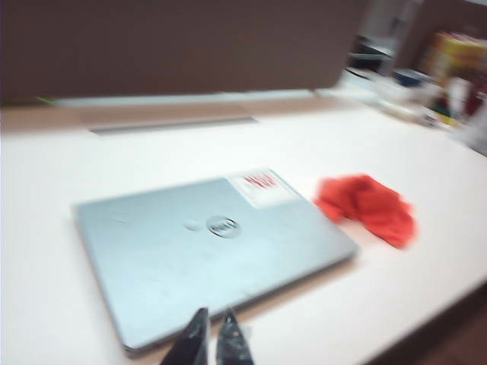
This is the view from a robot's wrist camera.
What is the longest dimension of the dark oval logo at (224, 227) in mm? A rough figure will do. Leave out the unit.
46
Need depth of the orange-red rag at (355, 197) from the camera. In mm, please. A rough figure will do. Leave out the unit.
576
